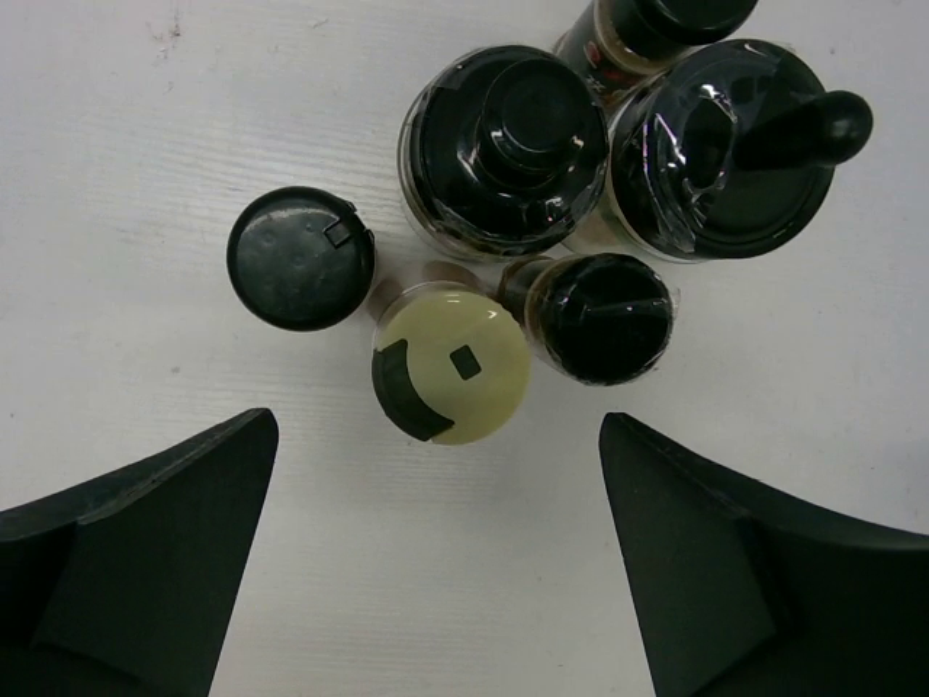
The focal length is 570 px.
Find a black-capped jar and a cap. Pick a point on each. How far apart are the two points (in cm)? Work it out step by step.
Black-capped jar: pixel (501, 156), depth ≈ 13.0 cm
Cap: pixel (301, 247), depth ≈ 15.6 cm
Difference across the image ≈ 5.6 cm
Depth difference = 15.6 - 13.0 = 2.6 cm
Straight-line distance = √(difference across the image² + depth difference²) = √(5.6² + 2.6²) = 6.2 cm
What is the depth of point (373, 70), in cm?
24.7
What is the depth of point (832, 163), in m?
0.13
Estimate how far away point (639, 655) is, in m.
0.31
